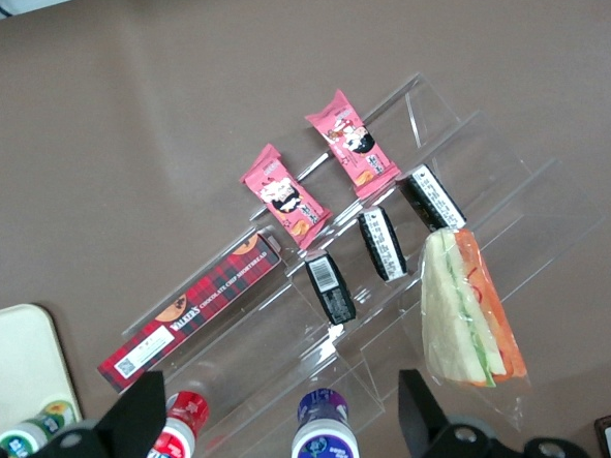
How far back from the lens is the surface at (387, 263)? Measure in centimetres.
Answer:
Relative to the camera, the surface at (387, 263) sits at a depth of 39.6cm.
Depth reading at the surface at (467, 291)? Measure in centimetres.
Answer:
The distance from the camera to the surface at (467, 291) is 33.4cm.
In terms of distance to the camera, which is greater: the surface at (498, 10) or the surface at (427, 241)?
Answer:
Of the surface at (498, 10) and the surface at (427, 241), the camera is farther from the surface at (498, 10).
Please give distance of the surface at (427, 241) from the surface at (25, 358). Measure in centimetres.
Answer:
Straight-line distance, the surface at (427, 241) to the surface at (25, 358): 56.3cm.
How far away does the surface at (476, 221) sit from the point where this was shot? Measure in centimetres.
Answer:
From the lens, the surface at (476, 221) is about 53.4cm away.
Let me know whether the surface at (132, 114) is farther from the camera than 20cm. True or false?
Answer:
true
